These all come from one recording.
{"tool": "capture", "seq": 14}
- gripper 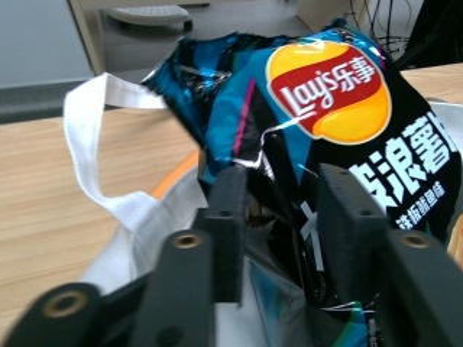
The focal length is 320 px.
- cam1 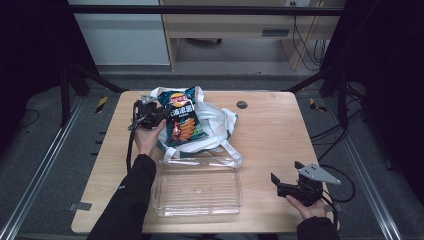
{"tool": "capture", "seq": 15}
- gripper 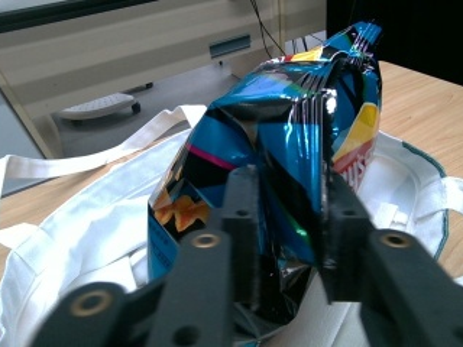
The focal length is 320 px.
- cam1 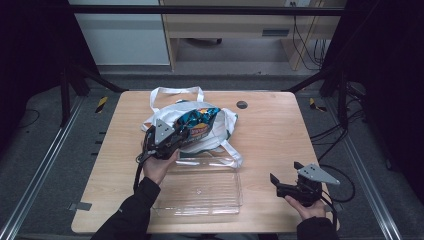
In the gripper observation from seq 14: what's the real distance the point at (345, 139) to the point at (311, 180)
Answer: about 0.8 inches
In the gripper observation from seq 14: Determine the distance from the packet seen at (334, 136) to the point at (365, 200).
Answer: about 1.5 inches
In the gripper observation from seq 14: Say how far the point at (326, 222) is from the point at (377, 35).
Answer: about 72.7 inches
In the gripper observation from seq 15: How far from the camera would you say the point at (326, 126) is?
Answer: about 3.9 inches
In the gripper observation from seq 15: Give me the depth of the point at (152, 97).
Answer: about 81.4 inches
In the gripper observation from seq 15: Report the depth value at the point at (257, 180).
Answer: about 4.0 inches
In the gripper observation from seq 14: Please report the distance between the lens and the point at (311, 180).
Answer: about 4.1 inches
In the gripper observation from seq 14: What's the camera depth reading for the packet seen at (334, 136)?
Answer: about 4.3 inches
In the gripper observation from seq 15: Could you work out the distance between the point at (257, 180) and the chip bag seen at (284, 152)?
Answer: about 0.5 inches
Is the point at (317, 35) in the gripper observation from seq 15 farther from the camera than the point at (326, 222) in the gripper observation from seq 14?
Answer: yes
